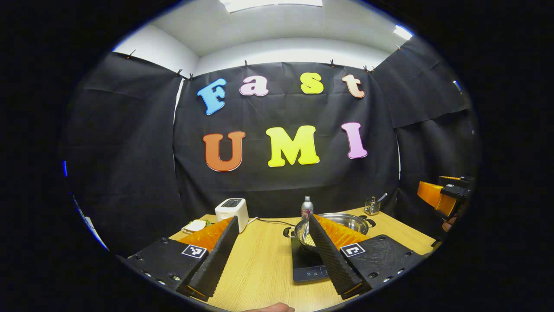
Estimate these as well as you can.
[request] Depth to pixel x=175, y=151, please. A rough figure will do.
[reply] 33 in
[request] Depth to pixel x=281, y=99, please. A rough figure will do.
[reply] 35 in
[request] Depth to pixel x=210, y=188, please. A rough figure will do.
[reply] 34 in
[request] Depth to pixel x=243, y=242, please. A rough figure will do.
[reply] 19 in
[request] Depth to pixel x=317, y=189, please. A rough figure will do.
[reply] 35 in
